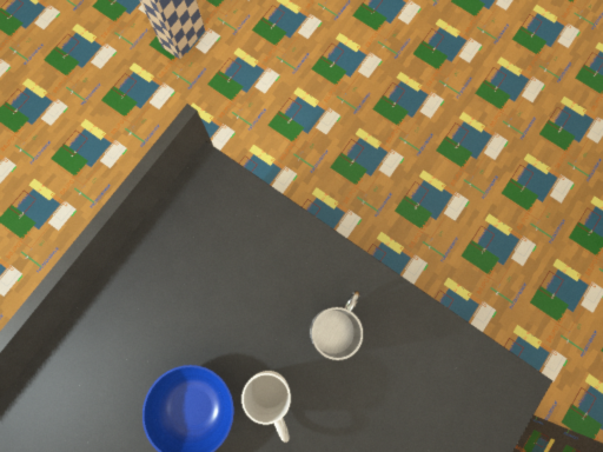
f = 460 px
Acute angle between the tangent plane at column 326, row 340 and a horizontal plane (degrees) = 0
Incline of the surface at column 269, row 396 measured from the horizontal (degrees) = 0
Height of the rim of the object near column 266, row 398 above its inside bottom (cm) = 8
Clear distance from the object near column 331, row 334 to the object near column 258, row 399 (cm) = 7
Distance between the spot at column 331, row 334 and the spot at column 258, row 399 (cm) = 16
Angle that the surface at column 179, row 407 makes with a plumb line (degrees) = 87
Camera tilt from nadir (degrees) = 11
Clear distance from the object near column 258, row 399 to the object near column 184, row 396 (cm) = 2
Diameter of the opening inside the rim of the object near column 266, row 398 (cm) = 7
